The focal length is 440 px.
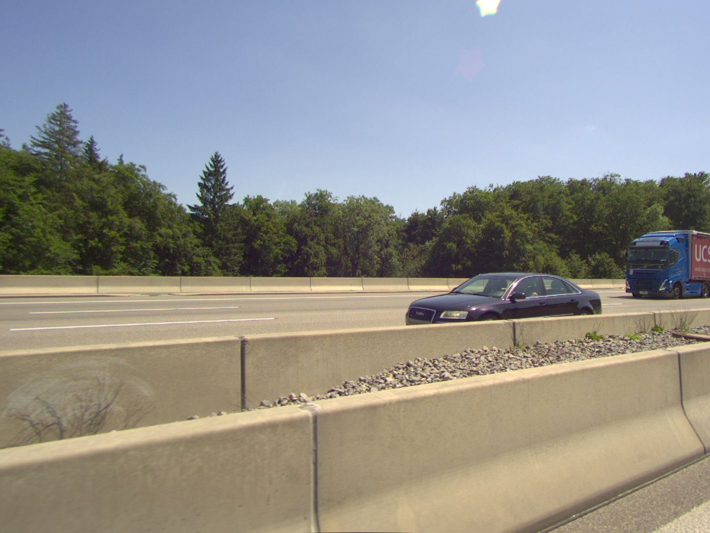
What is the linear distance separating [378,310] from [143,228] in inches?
1768

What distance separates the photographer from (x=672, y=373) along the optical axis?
12.3 feet

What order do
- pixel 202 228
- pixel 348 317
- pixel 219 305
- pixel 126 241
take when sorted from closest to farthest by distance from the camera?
pixel 348 317 < pixel 219 305 < pixel 126 241 < pixel 202 228

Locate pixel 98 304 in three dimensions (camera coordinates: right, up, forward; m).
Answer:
(-8.42, -1.21, 14.51)

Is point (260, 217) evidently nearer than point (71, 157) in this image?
No

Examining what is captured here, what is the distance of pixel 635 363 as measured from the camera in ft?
11.3

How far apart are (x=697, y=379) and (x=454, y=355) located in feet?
7.37

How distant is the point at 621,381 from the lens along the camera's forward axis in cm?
330

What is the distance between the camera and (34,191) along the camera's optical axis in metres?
51.6

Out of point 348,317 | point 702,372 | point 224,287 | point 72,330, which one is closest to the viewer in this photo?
point 702,372

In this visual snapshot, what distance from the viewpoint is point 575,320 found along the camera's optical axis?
248 inches

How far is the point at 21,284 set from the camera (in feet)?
61.3

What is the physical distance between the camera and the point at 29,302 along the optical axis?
14635 millimetres

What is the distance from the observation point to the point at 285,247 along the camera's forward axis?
78660mm

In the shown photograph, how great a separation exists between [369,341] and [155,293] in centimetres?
1754

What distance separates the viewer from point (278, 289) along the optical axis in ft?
77.5

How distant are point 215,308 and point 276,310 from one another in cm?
196

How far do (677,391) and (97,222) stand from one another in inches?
2080

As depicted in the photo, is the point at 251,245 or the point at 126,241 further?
the point at 251,245

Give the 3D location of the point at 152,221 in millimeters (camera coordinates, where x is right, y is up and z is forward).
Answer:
(-25035, 5277, 54495)

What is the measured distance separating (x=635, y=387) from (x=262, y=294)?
18362mm

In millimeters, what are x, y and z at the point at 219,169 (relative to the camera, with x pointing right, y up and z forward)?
(-21421, 14772, 69654)

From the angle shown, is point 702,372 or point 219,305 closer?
point 702,372
